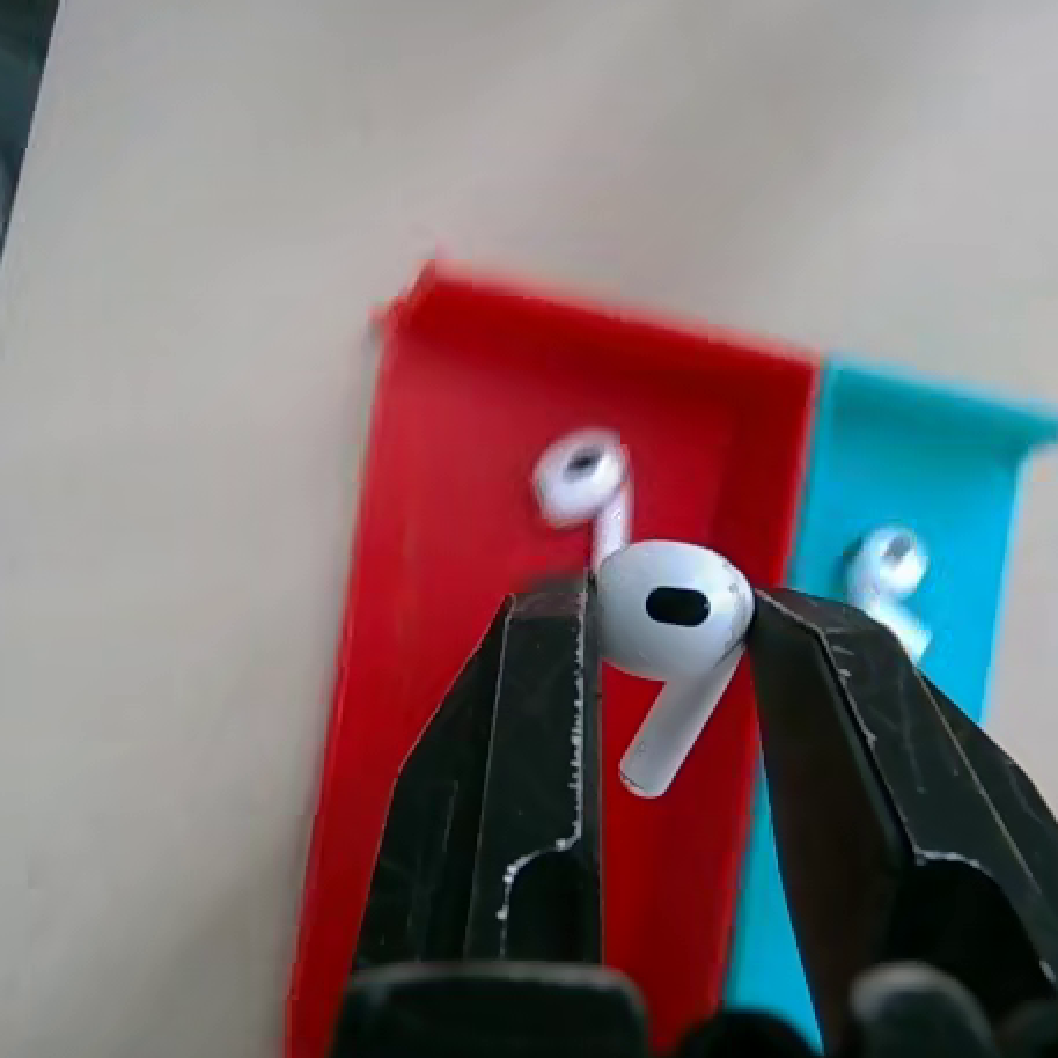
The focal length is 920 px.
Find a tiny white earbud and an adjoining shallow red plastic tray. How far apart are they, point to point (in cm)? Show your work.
Tiny white earbud: at (582, 475), depth ≈ 17.1 cm
Adjoining shallow red plastic tray: at (494, 369), depth ≈ 17.1 cm
Gap in the image plane ≈ 2.6 cm
Depth gap = 17.1 − 17.1 = 0.0 cm
Straight-line distance = √(gap in the image plane² + depth gap²) = √(2.6² + 0.0²) = 2.6 cm
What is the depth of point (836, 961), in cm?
6.9
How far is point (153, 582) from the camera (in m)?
0.158
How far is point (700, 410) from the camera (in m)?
0.181
